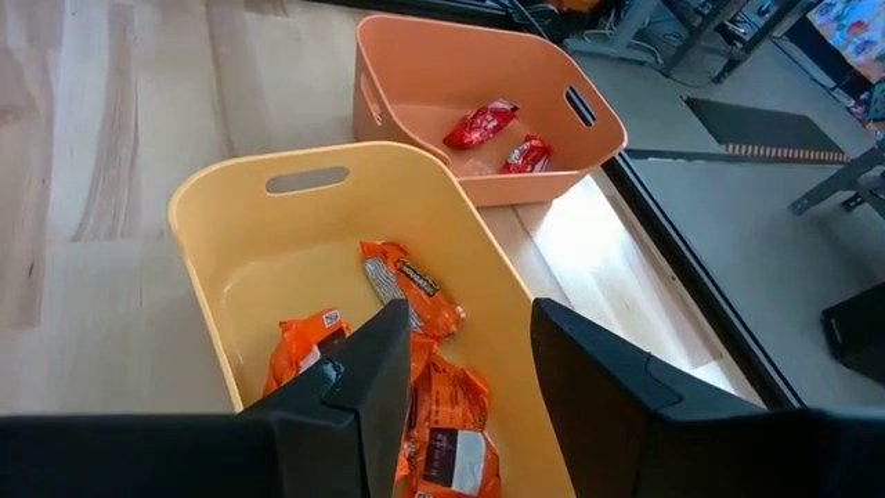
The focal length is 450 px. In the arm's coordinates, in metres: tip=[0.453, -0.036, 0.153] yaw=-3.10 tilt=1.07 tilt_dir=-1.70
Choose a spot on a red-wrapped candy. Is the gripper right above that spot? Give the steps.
Red-wrapped candy: at (477, 126)
Where the gripper would land: (366, 474)
Offset right in the image ≈ 0.063 m
Offset up in the image ≈ 0.276 m
Image right, in the arm's axes = (cos(yaw), sin(yaw)) = (cos(-3.10), sin(-3.10)) = (-0.999, -0.042)
Image up, in the arm's axes = (-sin(yaw), cos(yaw)) = (0.042, -0.999)
Move = offset right × image right + offset up × image up = 0.063 × (-0.999, -0.042) + 0.276 × (0.042, -0.999) = (-0.051, -0.278) m
Goal = tip + move = (0.453, -0.036) + (-0.051, -0.278) = (0.402, -0.314) m
Length of the move = √((-0.051)² + (-0.278)²) = 0.283 m
Lined up (within 0.02 m)? 0.283 ≥ 0.02, so no
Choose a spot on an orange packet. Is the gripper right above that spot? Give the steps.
Orange packet: at (397, 278)
Where the gripper would land: (366, 474)
Offset right in the image ≈ 0.003 m
Offset up in the image ≈ 0.104 m
Image right, in the arm's axes = (cos(yaw), sin(yaw)) = (cos(-3.10), sin(-3.10)) = (-0.999, -0.042)
Image up, in the arm's axes = (-sin(yaw), cos(yaw)) = (0.042, -0.999)
Move = offset right × image right + offset up × image up = 0.003 × (-0.999, -0.042) + 0.104 × (0.042, -0.999) = (0.001, -0.104) m
Goal = tip + move = (0.453, -0.036) + (0.001, -0.104) = (0.454, -0.140) m
Length of the move = √(0.001² + (-0.104)²) = 0.104 m
Lined up (within 0.02 m)? 0.104 ≥ 0.02, so no
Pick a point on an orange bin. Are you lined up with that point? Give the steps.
Orange bin: at (437, 68)
Where the gripper would land: (366, 474)
Offset right in the image ≈ 0.019 m
Offset up in the image ≈ 0.312 m
Image right, in the arm's axes = (cos(yaw), sin(yaw)) = (cos(-3.10), sin(-3.10)) = (-0.999, -0.042)
Image up, in the arm's axes = (-sin(yaw), cos(yaw)) = (0.042, -0.999)
Move = offset right × image right + offset up × image up = 0.019 × (-0.999, -0.042) + 0.312 × (0.042, -0.999) = (-0.006, -0.312) m
Goal = tip + move = (0.453, -0.036) + (-0.006, -0.312) = (0.447, -0.348) m
Length of the move = √((-0.006)² + (-0.312)²) = 0.312 m
Lined up (within 0.02 m)? 0.312 ≥ 0.02, so no
